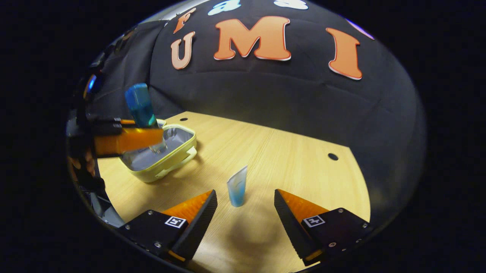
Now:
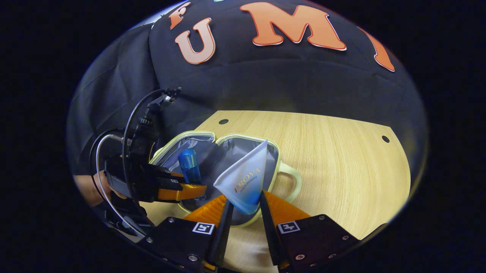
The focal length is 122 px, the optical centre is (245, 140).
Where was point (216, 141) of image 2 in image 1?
[163, 126]
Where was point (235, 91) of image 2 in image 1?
[197, 96]
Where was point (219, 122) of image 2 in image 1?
[180, 119]
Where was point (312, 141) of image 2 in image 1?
[237, 143]
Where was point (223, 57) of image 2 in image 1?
[194, 66]
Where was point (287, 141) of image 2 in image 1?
[216, 139]
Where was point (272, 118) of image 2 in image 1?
[219, 122]
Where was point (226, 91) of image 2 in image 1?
[192, 95]
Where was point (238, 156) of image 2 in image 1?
[175, 142]
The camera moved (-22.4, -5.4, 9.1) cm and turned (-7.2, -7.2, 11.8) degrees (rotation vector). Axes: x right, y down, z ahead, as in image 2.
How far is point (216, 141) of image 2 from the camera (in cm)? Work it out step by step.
Same point in image 1: (163, 126)
Lens distortion: too large to triangulate
Estimated depth ≈ 39.4 cm
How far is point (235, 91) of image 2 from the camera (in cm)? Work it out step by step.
Same point in image 1: (197, 96)
Lens distortion: too large to triangulate
Estimated depth ≈ 56.8 cm
